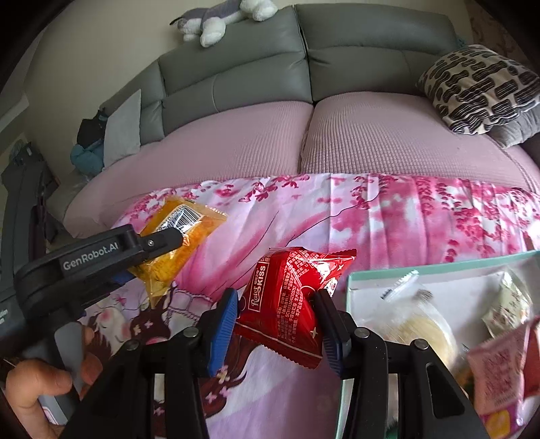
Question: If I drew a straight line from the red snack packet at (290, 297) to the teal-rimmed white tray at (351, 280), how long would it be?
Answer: 0.083 meters

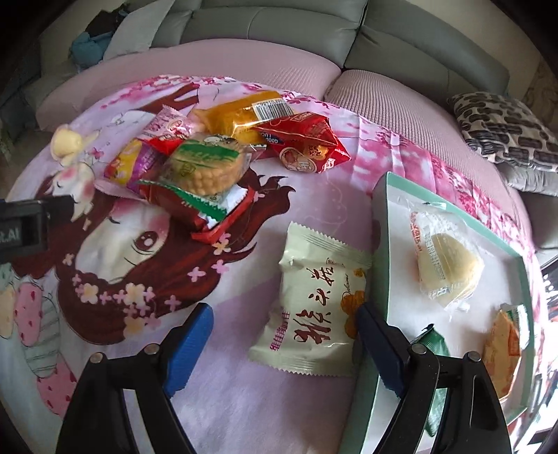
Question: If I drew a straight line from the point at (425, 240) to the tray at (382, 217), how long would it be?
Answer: 0.038 meters

